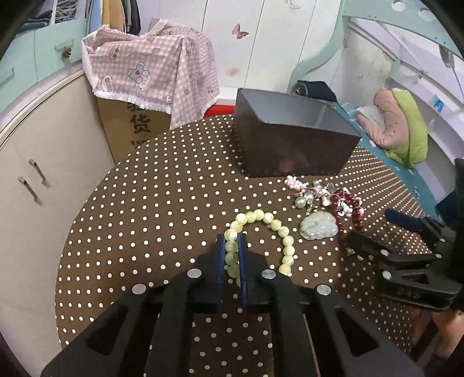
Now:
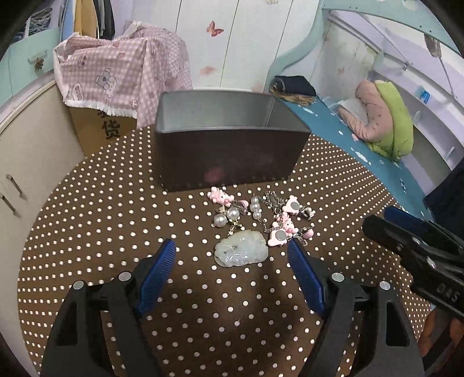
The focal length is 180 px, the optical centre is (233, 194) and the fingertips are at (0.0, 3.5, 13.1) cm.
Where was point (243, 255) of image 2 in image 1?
[322, 230]
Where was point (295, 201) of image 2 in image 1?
[348, 192]
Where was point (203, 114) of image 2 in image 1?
[275, 111]
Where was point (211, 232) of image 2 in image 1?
[293, 212]
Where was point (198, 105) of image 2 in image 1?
[270, 103]
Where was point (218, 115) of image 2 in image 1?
[285, 113]
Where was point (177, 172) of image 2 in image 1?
[260, 160]
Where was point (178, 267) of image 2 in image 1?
[272, 241]
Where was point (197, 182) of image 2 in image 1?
[273, 171]
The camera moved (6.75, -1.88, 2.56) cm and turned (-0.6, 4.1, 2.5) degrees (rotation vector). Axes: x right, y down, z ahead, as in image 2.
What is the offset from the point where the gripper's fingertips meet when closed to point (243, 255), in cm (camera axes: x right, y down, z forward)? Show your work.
Same point in image 1: (322, 230)
Lens distortion: too large to triangulate
Depth: about 13.5 cm
Right of the camera: about 0.8 cm
Down from the camera: about 4.8 cm
From the fingertips = (right, down, depth) - fingertips = (0.8, 4.8, 13.5) - (0.0, 3.5, 13.1) = (0.8, 1.3, 0.4) cm
Between the fingers? maybe
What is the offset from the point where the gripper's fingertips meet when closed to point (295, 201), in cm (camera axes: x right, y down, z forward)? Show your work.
Same point in image 1: (348, 192)
Lens distortion: too large to triangulate
Depth: about 18.0 cm
Right of the camera: about 6.6 cm
Down from the camera: about 0.7 cm
From the fingertips = (right, down, depth) - fingertips = (6.6, 0.7, 18.0) - (0.0, 3.5, 13.1) = (6.6, -2.8, 4.9) cm
Between the fingers? no
